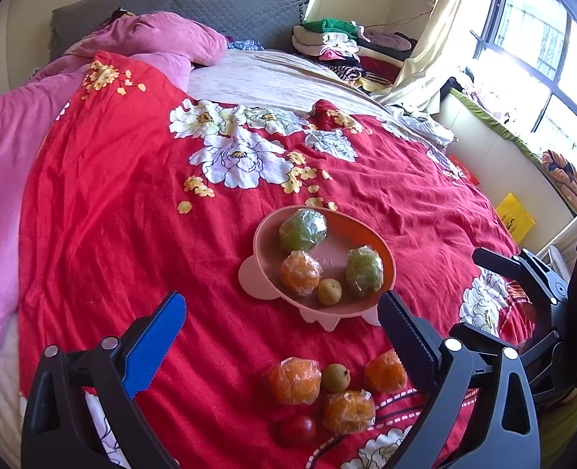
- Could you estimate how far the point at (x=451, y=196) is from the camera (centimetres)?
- ~40.3cm
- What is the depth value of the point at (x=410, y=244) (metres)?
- ~0.302m
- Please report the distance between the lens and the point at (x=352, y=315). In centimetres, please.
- ~20.5cm
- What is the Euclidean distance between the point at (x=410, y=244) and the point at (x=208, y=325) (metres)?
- ~0.271m
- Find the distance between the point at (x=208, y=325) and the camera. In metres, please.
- ~0.186m
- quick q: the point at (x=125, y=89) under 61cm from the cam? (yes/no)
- Yes
